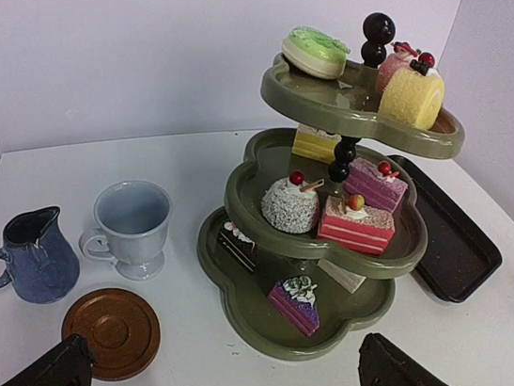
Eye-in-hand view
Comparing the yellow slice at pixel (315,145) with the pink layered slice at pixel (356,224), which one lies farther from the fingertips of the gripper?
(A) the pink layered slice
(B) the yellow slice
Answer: (B) the yellow slice
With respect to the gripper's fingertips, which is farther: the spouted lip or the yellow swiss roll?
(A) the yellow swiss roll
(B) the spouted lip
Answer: (B) the spouted lip
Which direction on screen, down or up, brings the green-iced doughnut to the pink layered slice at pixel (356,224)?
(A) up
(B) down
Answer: (B) down
